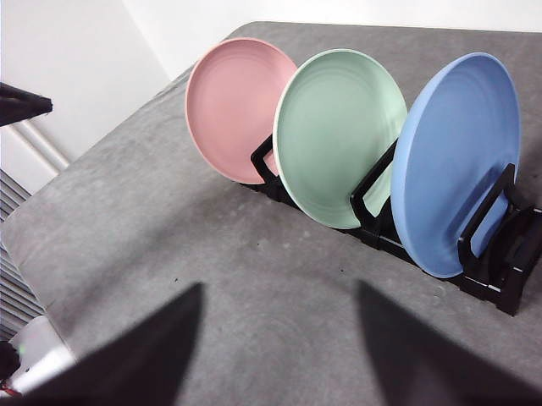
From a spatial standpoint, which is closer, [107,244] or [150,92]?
[107,244]

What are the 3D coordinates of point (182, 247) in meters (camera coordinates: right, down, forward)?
(-0.139, 0.067, 0.557)

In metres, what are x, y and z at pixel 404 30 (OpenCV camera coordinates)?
(0.241, -0.326, 0.731)

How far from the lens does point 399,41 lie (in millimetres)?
715

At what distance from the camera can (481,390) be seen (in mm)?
67

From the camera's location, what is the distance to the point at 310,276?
449 millimetres

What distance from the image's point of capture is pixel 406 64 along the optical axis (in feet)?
2.160

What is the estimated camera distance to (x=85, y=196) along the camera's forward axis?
73.9cm

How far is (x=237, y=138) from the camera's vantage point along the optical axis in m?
0.553

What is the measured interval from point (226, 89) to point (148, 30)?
114.9cm

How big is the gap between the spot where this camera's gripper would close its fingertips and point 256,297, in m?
0.342

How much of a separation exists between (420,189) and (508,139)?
0.129m

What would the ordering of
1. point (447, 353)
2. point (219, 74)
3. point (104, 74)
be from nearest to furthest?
point (447, 353), point (219, 74), point (104, 74)

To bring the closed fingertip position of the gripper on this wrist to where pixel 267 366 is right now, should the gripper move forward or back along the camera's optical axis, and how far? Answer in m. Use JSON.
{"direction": "forward", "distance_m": 0.269}

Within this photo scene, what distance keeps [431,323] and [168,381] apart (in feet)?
1.108

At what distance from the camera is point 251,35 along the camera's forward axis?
3.174 feet

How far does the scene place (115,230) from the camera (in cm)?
63.8

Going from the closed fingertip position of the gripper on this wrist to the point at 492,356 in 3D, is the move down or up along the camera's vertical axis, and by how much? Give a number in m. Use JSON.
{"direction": "down", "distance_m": 0.107}

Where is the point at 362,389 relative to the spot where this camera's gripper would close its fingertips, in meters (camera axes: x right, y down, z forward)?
(0.077, 0.143, 0.228)

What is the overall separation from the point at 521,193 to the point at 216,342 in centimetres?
38.1

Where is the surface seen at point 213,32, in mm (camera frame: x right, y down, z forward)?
(-200, -532, 1202)

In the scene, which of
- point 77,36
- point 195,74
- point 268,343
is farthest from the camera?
point 77,36

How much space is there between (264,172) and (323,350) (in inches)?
9.98

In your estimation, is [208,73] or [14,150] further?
[14,150]

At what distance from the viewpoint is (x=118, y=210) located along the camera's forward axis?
673 mm

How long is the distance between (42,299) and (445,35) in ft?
2.602

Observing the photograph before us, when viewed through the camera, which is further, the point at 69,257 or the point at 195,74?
the point at 69,257
